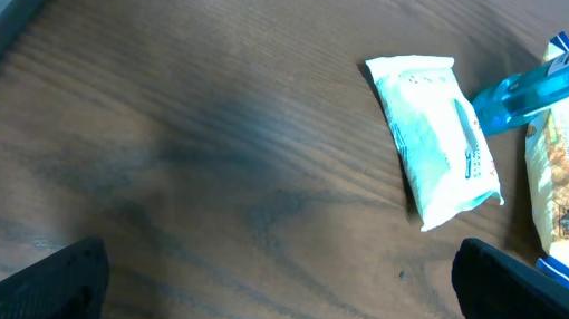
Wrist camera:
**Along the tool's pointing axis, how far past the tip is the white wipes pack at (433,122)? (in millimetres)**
Approx. 147 mm.

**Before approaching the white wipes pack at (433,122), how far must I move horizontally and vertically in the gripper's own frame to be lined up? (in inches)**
Move the gripper 4.1 in right and 1.1 in down.

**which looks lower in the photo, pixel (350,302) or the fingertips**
In the photo, pixel (350,302) appears lower than the fingertips.

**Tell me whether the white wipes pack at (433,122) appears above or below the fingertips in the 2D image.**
In the 2D image, the white wipes pack at (433,122) is above the fingertips.

